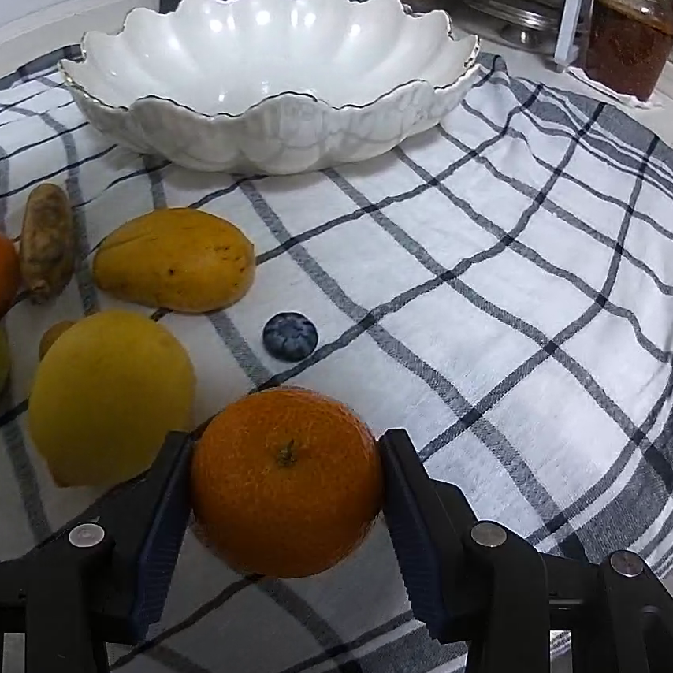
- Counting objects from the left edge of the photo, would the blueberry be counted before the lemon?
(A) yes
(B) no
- B
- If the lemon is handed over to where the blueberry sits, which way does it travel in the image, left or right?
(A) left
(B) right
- B
